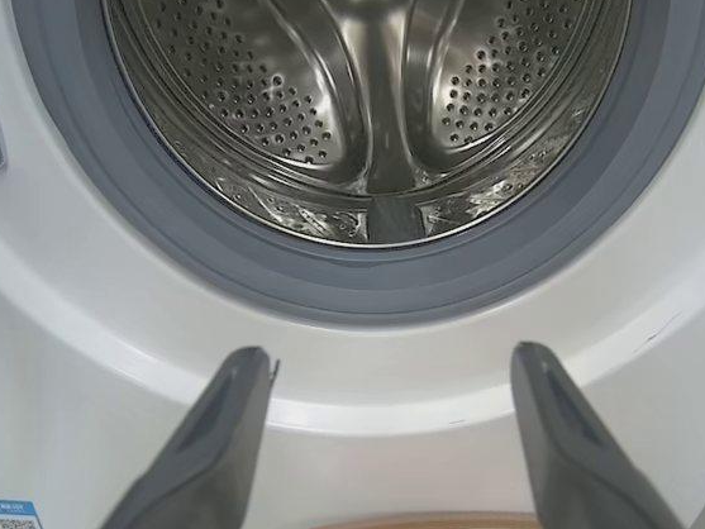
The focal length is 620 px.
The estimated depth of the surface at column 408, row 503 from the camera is 45 centimetres.
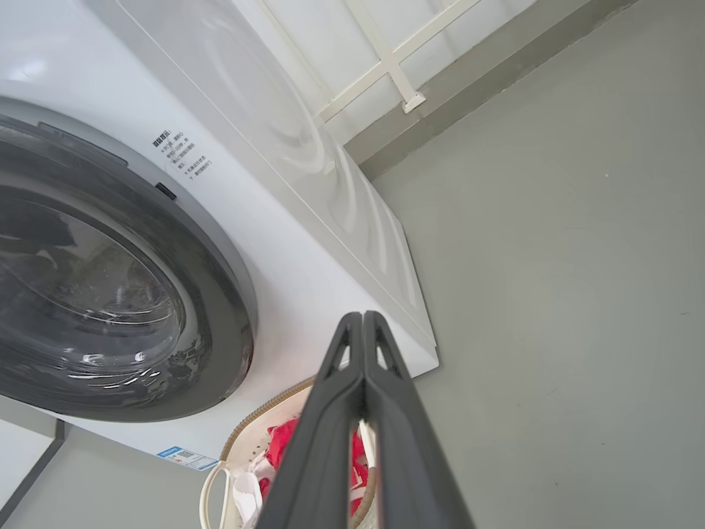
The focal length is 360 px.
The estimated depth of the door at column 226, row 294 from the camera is 39 centimetres.
